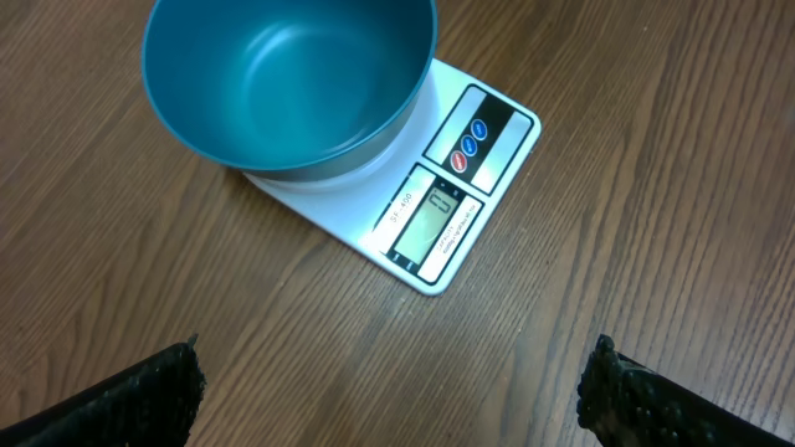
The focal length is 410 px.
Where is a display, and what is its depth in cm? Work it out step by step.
Position in the image: (435, 211)
Edge pixels: (406, 258), (446, 193)
Size in pixels = sqrt((446 - 406)^2 + (258 - 193)^2) = 76 px
True size ≈ 5.2 cm
Distance from the camera = focal length * true size / size in pixels = 410 * 5.2 / 76 = 28.1 cm
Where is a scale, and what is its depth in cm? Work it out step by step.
Position in the image: (406, 209)
Edge pixels: (341, 240), (452, 67)
Size in pixels = sqrt((452 - 341)^2 + (240 - 67)^2) = 206 px
True size ≈ 15.1 cm
Distance from the camera = focal length * true size / size in pixels = 410 * 15.1 / 206 = 30.1 cm
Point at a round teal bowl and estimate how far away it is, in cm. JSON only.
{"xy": [282, 80], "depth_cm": 29.0}
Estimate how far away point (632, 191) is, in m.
0.287
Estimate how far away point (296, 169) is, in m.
0.202
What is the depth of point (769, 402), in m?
0.246
